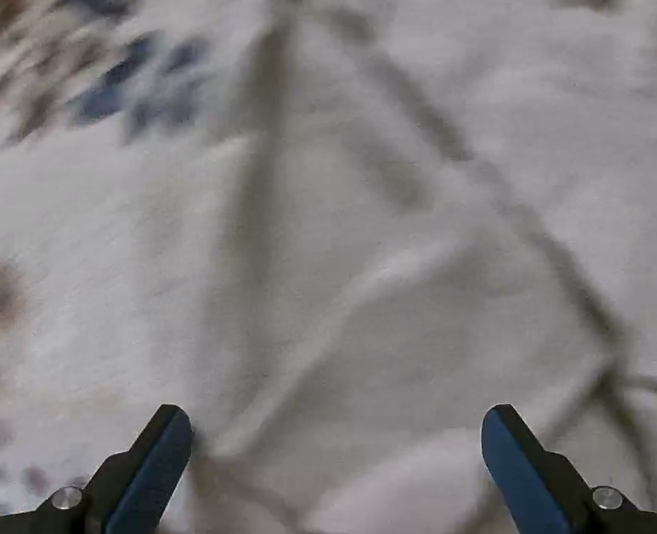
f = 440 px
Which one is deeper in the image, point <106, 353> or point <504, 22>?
point <504, 22>
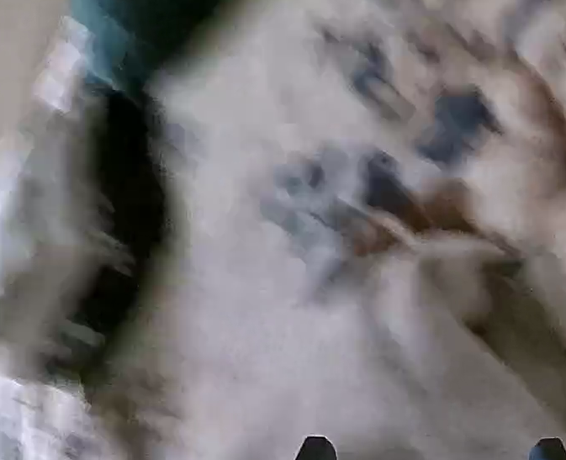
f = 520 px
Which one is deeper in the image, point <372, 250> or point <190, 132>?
point <190, 132>
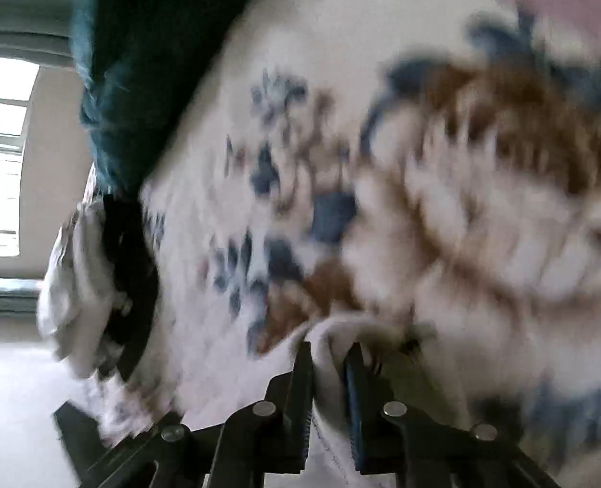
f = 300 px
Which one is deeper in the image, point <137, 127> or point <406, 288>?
point <137, 127>
